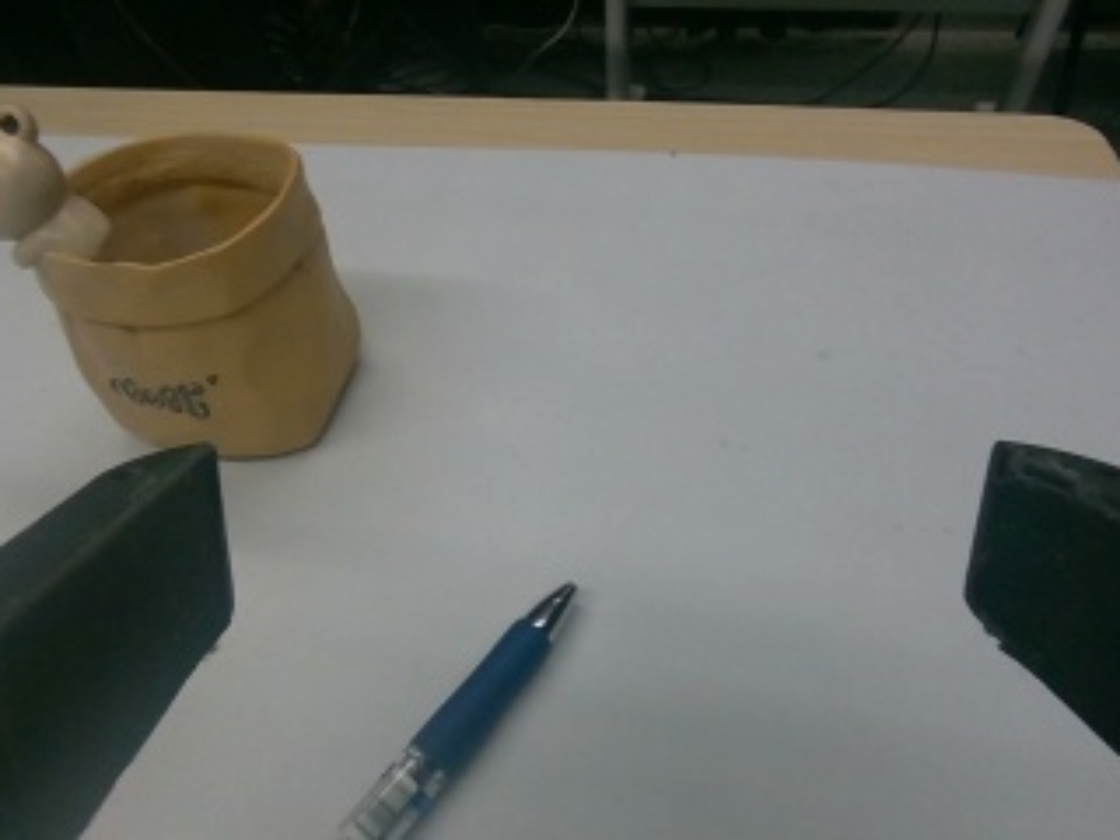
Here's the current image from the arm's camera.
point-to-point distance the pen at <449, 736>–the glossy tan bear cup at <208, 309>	4.8 inches.
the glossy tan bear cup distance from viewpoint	7.7 inches.
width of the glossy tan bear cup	2.9 inches.
